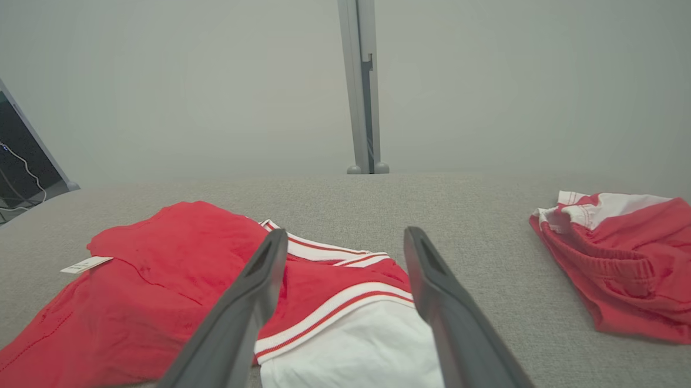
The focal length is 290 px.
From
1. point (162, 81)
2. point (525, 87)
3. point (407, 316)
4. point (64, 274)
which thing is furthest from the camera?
point (162, 81)

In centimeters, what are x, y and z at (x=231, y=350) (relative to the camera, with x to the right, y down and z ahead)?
(-2.5, 3.4, 6.1)

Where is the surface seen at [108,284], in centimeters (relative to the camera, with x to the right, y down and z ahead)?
(-18.5, 7.1, 21.7)

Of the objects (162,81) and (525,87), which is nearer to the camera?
(525,87)

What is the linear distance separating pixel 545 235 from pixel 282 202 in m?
0.31

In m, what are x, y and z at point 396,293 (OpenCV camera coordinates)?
(0.037, 0.072, 0.208)

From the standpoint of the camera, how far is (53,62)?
28.66 inches

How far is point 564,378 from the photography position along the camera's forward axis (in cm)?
18.4

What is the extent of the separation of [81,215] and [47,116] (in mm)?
633

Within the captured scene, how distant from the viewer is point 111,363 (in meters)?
0.20

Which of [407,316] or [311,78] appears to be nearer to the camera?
[407,316]

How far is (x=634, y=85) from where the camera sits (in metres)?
0.59

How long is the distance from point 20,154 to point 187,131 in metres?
1.50

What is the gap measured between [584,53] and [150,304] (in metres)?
0.81

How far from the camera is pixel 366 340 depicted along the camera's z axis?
0.599ft

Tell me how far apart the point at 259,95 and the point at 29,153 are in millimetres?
1739

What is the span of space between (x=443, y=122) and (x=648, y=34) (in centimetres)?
40.6

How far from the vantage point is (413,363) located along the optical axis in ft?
0.57

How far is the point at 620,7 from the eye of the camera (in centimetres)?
53.0

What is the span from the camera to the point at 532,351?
201 millimetres

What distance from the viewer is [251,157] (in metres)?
0.81

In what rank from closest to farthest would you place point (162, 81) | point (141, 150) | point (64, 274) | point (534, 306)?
point (534, 306) → point (64, 274) → point (162, 81) → point (141, 150)

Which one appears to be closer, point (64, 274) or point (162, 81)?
point (64, 274)
